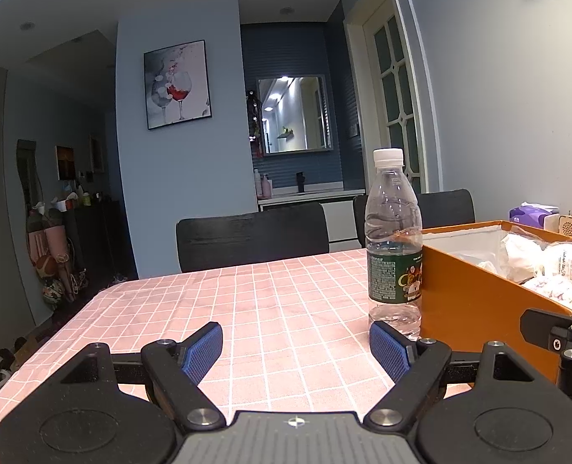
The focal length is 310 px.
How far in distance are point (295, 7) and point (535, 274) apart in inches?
105.33

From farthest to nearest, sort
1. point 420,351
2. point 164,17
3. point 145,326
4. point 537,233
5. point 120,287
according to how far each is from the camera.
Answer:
point 164,17, point 120,287, point 145,326, point 537,233, point 420,351

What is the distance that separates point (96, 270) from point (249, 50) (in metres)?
2.59

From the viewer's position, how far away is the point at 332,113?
263.0cm

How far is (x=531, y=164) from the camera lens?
760 millimetres

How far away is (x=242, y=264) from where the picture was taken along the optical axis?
0.82 meters

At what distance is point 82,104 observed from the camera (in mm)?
3119

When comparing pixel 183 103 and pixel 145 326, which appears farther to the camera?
pixel 183 103

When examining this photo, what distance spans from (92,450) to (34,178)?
10.750 ft

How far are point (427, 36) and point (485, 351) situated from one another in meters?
1.56

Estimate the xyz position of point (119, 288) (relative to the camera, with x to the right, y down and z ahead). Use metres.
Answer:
(-0.418, 0.135, 0.691)

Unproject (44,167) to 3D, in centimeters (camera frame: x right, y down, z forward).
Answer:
(-243.7, -70.1, 239.6)

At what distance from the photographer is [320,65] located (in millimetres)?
2550

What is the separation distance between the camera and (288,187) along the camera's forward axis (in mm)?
2688

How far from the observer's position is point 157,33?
1.78 meters

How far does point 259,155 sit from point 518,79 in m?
2.10

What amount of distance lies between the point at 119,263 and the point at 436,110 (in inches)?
135.67

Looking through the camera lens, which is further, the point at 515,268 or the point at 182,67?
the point at 182,67

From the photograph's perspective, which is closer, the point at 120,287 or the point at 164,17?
the point at 120,287

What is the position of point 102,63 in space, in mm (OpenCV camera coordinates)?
(-1939, -1805, 2511)

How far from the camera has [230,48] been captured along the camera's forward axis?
1891mm

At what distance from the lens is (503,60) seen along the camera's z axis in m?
0.75

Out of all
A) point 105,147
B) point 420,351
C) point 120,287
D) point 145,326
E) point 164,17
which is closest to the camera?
point 420,351
